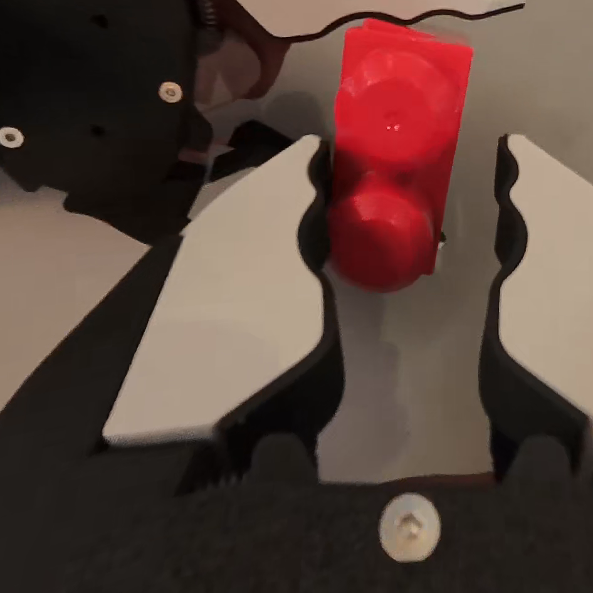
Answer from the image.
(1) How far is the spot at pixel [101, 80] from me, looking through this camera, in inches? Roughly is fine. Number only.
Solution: 5
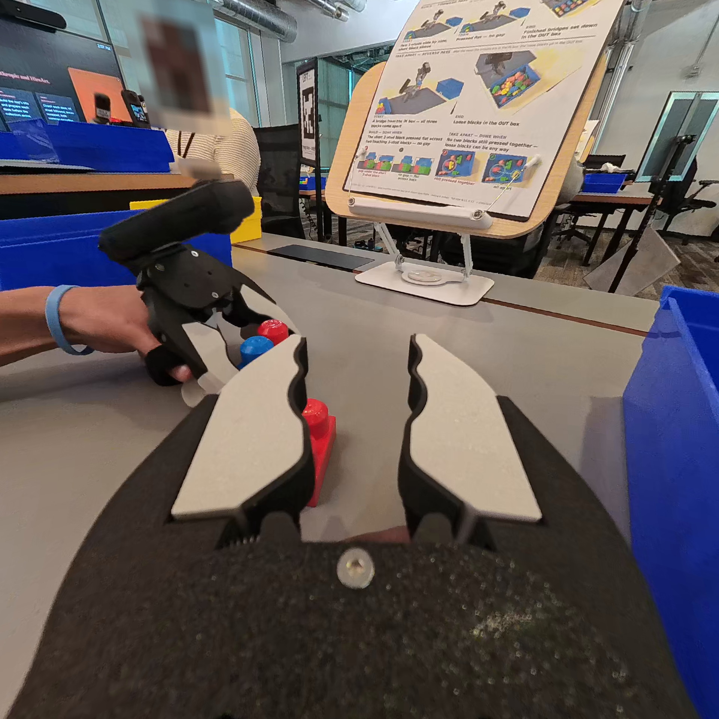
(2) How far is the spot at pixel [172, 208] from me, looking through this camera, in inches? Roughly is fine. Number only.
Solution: 8
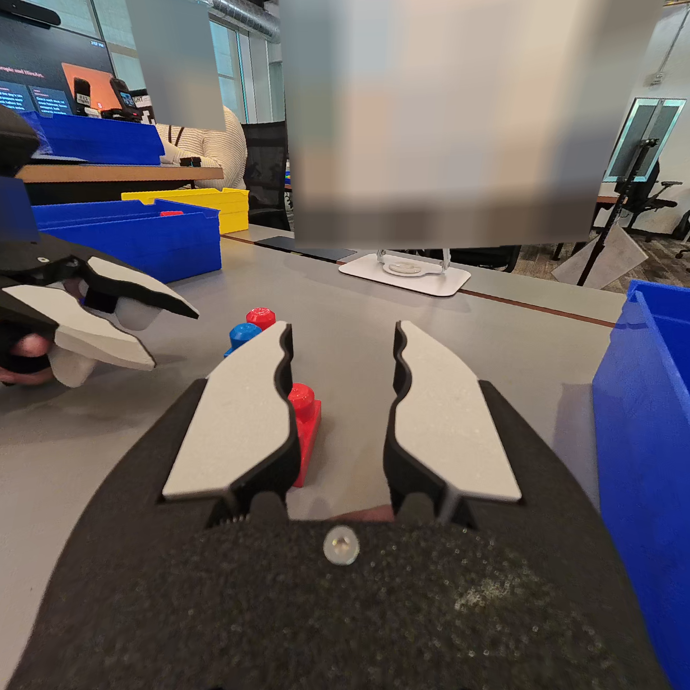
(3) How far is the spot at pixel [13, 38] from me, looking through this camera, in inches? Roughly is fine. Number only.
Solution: 97
